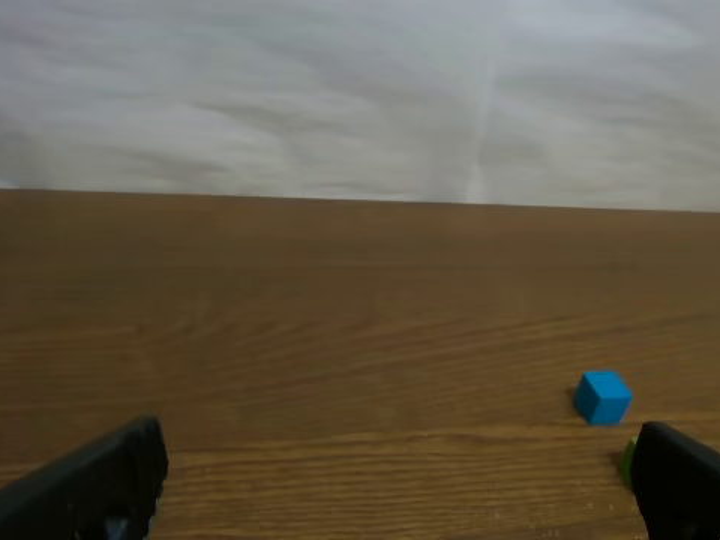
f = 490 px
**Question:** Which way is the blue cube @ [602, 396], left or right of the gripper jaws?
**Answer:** Right

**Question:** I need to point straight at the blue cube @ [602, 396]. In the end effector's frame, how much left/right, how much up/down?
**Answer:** Right by 13.3 centimetres, down by 15.5 centimetres

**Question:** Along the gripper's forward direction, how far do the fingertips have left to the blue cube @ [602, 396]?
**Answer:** 20.1 centimetres

